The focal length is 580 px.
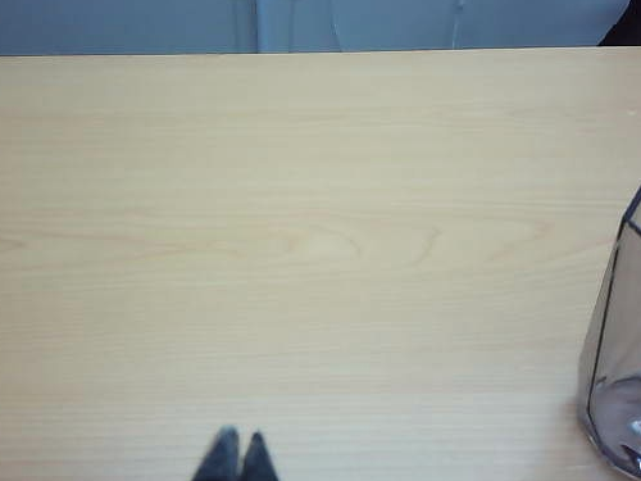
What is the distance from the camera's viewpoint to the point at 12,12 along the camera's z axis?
1683 mm

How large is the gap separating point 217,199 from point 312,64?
293 millimetres

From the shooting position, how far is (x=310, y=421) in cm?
26.1

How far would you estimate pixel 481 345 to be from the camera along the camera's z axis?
299mm

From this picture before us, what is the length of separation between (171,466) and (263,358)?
68 mm

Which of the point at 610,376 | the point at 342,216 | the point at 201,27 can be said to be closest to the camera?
the point at 610,376

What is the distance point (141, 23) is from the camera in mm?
1730

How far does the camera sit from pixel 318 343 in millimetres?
299

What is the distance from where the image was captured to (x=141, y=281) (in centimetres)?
33.6

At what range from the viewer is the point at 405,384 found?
0.914 ft

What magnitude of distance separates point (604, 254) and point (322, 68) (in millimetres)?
373

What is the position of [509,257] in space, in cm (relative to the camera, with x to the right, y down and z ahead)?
(11.5, 1.0, 36.0)

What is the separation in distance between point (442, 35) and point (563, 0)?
361mm

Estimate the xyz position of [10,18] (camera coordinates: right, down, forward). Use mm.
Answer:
(-923, -662, 1693)

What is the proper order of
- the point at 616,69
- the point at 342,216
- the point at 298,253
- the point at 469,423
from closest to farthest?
the point at 469,423
the point at 298,253
the point at 342,216
the point at 616,69

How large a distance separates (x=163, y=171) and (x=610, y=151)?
35.5 cm

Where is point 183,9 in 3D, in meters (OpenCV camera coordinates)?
(-0.410, -0.693, 1.716)

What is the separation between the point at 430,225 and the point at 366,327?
0.357ft

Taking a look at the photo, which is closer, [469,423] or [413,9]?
[469,423]

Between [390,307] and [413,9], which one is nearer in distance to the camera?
[390,307]

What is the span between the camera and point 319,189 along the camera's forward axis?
16.68 inches

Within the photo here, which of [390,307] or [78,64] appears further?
[78,64]

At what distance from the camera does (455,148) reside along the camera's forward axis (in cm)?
47.9
